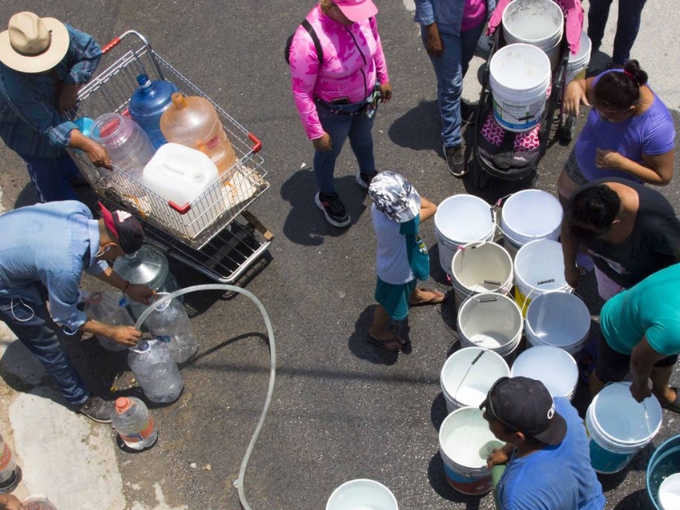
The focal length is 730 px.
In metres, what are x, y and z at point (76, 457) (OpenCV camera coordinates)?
(-1.77, 1.38, 5.08)

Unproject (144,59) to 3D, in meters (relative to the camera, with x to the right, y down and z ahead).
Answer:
(-1.58, -1.59, 6.37)

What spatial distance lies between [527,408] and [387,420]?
2147mm

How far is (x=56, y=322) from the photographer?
188 inches

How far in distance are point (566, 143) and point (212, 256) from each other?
317 cm

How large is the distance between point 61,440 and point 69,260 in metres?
1.49

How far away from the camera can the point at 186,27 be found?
7.81m

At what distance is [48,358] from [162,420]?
2.75 feet

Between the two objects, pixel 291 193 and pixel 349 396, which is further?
pixel 291 193

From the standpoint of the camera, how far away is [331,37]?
196 inches

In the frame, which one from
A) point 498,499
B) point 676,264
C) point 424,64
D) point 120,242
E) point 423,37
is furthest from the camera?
point 424,64

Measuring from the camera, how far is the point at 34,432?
524cm

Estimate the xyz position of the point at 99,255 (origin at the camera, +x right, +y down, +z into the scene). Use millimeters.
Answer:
(-1435, 19, 4631)

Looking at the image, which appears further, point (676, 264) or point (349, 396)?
point (349, 396)

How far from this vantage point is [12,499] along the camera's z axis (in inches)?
175

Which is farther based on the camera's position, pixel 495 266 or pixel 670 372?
pixel 495 266

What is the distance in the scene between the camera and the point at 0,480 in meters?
4.90

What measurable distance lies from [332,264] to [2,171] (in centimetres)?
315

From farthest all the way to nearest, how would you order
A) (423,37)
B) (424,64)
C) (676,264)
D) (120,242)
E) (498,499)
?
(424,64) → (423,37) → (120,242) → (676,264) → (498,499)

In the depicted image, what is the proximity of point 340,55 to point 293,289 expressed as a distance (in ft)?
5.86

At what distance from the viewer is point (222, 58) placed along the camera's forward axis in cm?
748

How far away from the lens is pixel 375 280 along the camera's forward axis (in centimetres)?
575

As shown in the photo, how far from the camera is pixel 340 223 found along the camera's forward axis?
19.7ft
